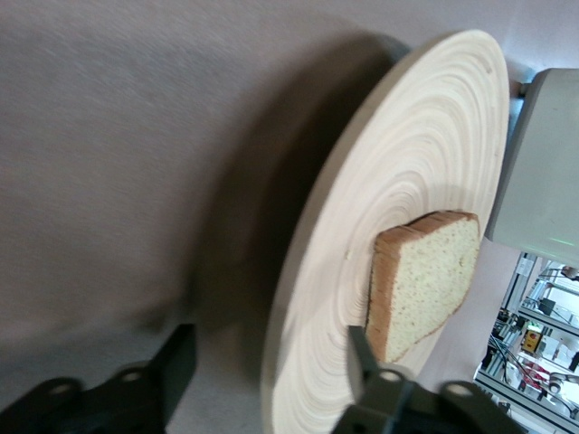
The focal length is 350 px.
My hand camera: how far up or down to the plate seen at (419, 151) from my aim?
up by 10.3 centimeters
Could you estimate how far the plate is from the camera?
about 23.7 centimeters
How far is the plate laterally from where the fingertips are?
right by 9.6 centimeters
